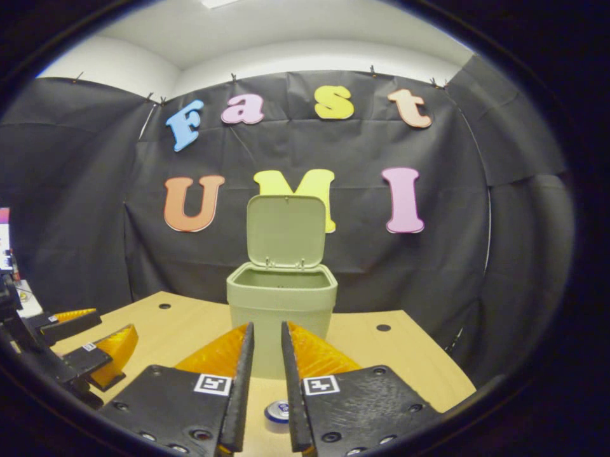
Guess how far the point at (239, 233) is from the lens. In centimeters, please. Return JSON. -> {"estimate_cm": 83.9}
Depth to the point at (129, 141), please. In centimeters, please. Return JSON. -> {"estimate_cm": 72.5}
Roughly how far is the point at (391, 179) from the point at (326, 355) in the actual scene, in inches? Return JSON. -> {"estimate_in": 32.8}
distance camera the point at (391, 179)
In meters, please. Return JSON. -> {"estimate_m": 0.775}
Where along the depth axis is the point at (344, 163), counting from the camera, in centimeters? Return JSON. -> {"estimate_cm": 83.0}
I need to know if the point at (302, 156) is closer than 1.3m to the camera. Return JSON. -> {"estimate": true}
